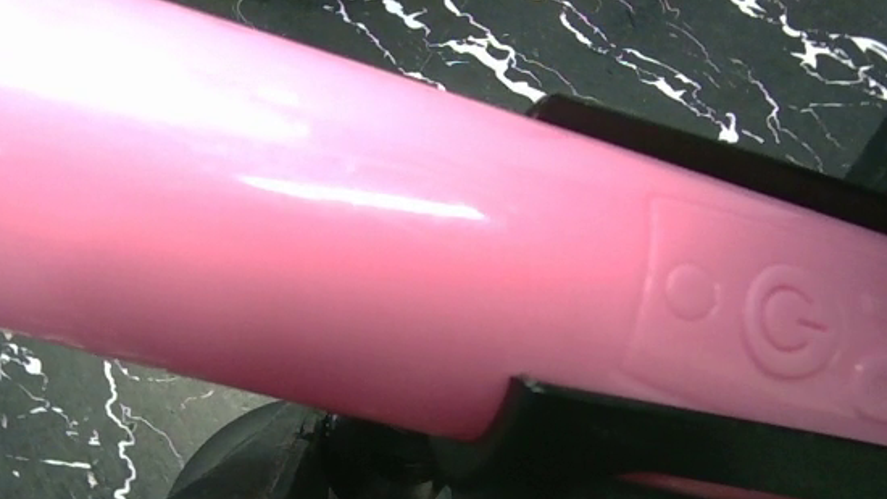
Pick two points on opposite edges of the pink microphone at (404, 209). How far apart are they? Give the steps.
Real size ≈ 3.3 cm
Endpoints: (355, 416), (433, 89)
Size in the image = √((433 − 355)² + (416 − 89)²) = 336 px
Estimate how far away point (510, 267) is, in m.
0.063
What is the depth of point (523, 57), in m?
0.364
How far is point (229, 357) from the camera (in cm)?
6.5
